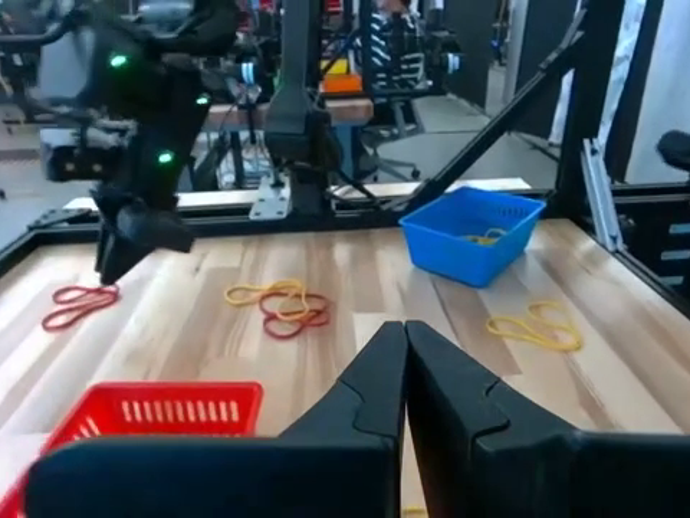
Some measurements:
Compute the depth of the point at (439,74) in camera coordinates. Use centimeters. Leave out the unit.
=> 158.4
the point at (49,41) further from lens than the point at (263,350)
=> No
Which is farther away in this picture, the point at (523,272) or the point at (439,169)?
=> point at (439,169)
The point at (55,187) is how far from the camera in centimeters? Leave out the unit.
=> 354.7
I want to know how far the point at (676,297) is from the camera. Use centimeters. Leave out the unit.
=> 45.2
